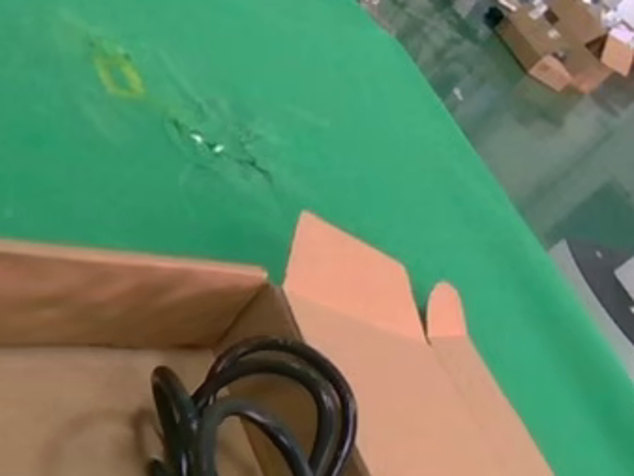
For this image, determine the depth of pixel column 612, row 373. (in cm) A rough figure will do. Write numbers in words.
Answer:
sixty centimetres
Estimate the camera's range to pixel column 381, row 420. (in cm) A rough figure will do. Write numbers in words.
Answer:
thirty-seven centimetres
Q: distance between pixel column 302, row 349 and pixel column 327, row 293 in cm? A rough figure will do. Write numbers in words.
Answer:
six centimetres
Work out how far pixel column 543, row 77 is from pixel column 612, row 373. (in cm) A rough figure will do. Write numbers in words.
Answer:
four hundred forty-two centimetres
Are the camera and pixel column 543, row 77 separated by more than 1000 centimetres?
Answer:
no
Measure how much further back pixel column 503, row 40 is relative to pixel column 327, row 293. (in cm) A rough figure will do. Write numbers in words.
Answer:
four hundred forty-four centimetres
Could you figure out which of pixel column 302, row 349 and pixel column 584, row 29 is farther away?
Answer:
pixel column 584, row 29
